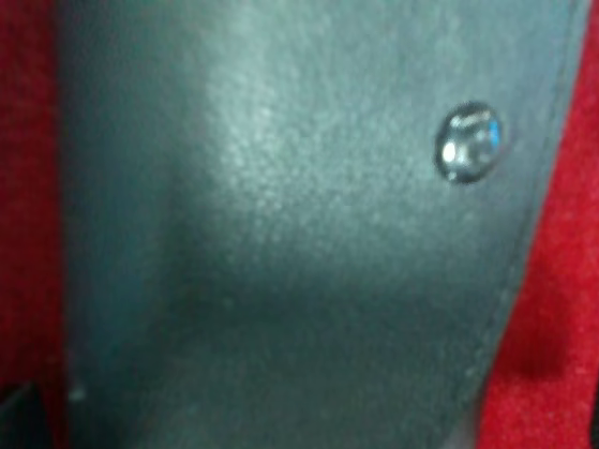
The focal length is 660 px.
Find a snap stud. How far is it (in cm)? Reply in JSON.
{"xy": [468, 140], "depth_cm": 8.1}
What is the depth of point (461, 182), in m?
0.083
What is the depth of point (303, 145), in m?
0.074
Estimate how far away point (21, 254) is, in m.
0.110
